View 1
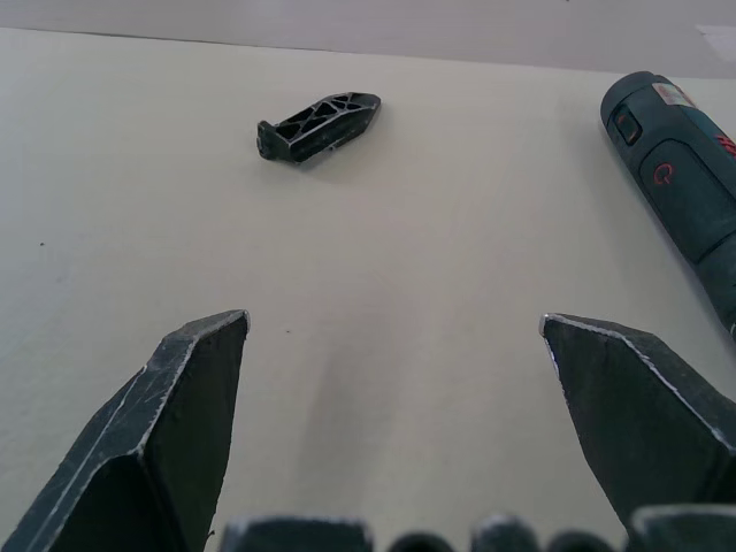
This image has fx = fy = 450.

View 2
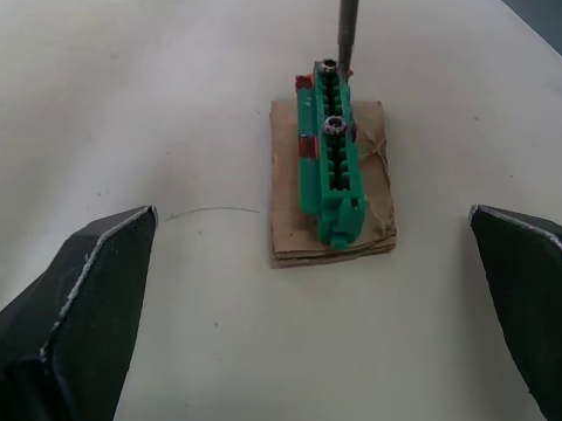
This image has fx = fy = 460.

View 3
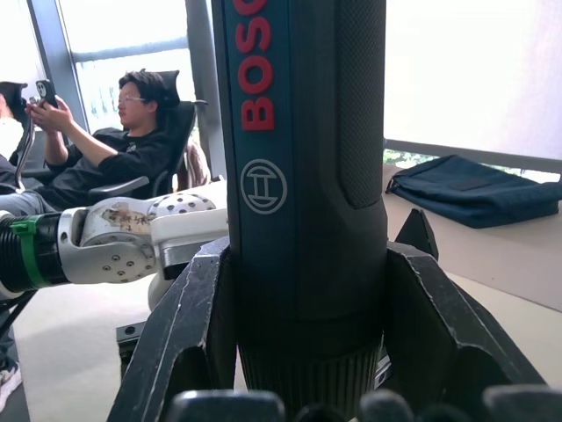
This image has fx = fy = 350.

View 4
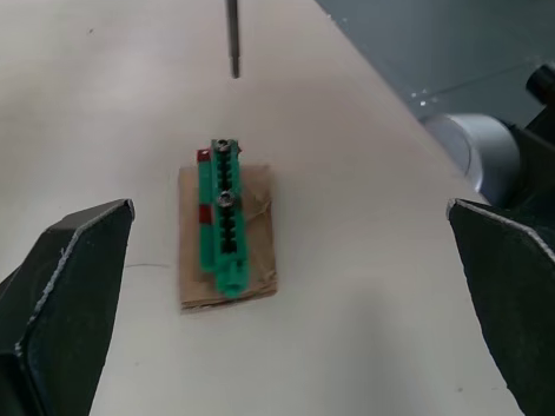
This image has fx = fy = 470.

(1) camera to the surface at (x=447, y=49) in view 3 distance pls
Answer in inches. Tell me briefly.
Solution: Looks like 34 in.
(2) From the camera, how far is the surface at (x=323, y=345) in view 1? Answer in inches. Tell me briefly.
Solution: 6 in from the camera.
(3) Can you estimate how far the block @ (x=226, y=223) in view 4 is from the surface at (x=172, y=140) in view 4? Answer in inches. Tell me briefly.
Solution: Around 2 in, point to point.
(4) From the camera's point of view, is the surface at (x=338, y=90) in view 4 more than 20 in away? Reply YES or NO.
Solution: NO
